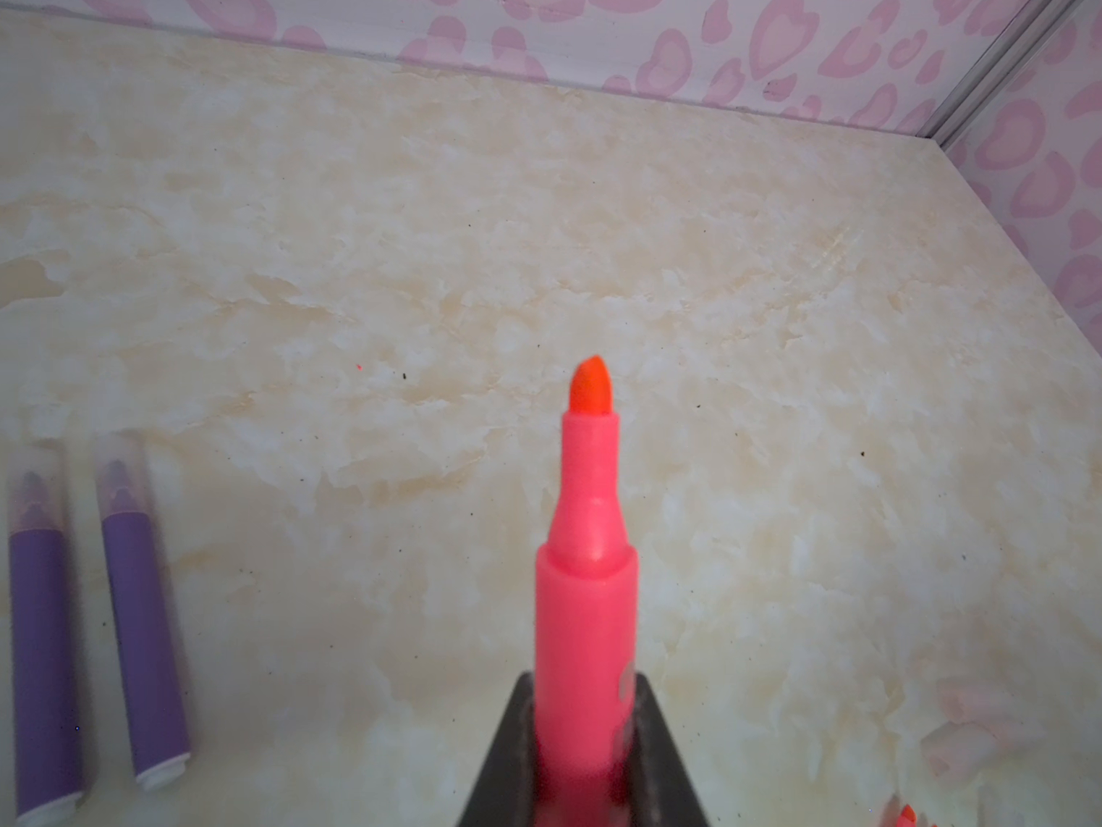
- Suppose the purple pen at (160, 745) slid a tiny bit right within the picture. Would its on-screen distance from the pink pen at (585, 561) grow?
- No
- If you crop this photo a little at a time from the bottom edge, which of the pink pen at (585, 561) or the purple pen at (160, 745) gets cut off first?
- The purple pen
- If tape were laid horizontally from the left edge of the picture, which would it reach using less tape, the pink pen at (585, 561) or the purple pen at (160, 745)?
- The purple pen
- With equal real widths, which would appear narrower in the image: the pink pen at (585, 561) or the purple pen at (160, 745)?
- The purple pen
